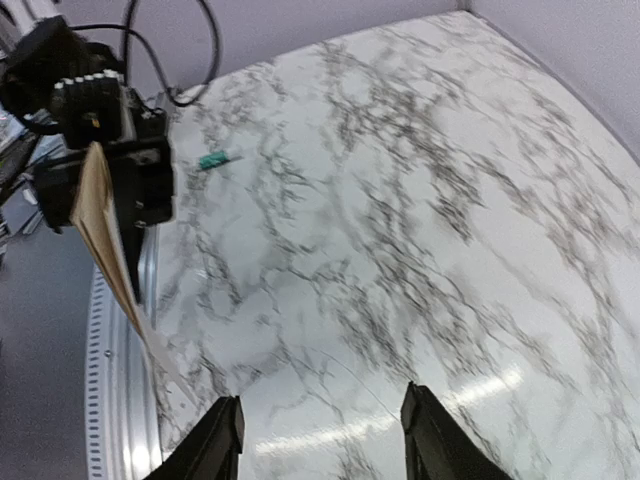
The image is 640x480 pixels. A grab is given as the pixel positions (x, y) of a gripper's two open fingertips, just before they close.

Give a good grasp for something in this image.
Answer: [[190, 173], [241, 152]]

